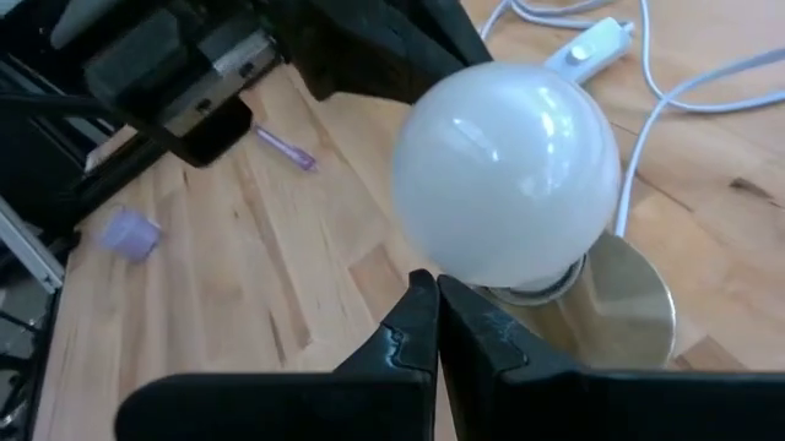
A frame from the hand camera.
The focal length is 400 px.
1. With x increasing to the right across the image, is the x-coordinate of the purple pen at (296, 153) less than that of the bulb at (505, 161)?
yes
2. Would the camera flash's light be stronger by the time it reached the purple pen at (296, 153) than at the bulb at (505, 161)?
no
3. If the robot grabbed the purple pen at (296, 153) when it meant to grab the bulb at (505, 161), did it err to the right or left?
left
